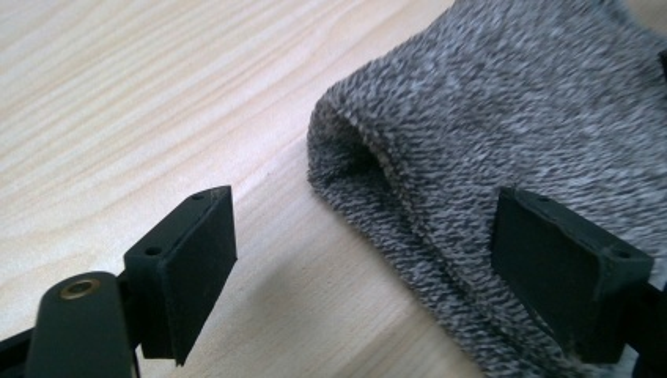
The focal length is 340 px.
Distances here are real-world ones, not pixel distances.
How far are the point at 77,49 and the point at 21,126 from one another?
45 millimetres

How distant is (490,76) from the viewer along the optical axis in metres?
0.109

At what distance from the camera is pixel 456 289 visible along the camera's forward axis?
0.315ft

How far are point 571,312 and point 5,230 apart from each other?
17.9 cm

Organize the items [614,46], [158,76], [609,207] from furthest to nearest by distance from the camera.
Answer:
[158,76], [614,46], [609,207]

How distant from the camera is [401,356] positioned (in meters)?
0.107

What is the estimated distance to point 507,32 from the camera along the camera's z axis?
11.6 cm

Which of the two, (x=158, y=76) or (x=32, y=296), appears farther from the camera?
(x=158, y=76)

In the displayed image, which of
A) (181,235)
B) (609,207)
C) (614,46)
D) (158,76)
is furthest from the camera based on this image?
(158,76)

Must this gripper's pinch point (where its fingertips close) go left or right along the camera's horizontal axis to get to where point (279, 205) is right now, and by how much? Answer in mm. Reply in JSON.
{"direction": "left", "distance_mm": 30}

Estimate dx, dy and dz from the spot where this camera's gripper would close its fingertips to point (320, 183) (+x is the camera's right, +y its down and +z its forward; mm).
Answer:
(-14, -9, 2)

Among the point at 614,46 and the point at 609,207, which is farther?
the point at 614,46

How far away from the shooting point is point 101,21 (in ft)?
0.553

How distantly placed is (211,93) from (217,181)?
4.3 cm

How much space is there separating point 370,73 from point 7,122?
15.8 cm

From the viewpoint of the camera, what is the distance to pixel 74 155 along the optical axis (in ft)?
0.452

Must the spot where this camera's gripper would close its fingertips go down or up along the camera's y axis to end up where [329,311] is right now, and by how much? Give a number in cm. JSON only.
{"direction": "down", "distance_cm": 3.3}

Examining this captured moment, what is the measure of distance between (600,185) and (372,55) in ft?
0.337

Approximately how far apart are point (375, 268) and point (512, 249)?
1.83 inches

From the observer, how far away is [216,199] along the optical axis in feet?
0.281

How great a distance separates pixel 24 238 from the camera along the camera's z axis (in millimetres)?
124

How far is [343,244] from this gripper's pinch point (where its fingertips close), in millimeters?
16

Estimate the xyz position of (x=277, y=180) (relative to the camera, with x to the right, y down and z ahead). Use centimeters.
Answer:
(-2.2, -0.3, 13.2)

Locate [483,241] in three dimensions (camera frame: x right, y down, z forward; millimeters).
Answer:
(42, 15, 95)

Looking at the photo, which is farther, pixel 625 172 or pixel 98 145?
pixel 98 145

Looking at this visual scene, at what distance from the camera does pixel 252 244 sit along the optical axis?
12.2cm

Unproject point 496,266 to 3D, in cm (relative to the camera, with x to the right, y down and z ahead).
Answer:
(4.3, 2.1, 9.0)
